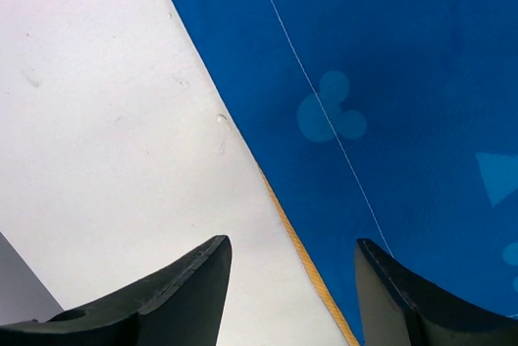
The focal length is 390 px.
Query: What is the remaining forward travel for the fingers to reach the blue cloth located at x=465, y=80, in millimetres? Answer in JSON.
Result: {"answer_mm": 72}
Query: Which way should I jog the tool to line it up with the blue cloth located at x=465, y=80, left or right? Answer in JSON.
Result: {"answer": "right"}
